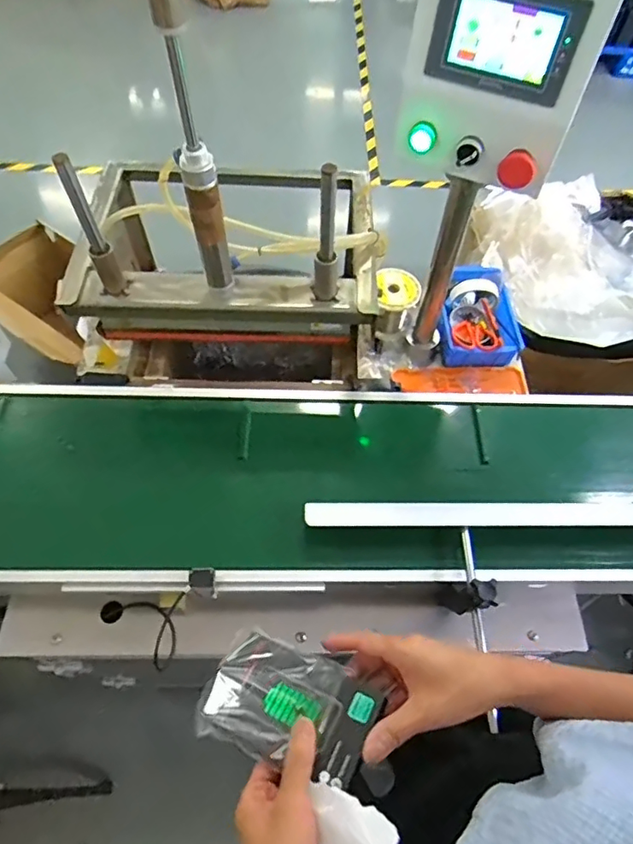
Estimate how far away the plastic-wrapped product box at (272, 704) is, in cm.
43.3
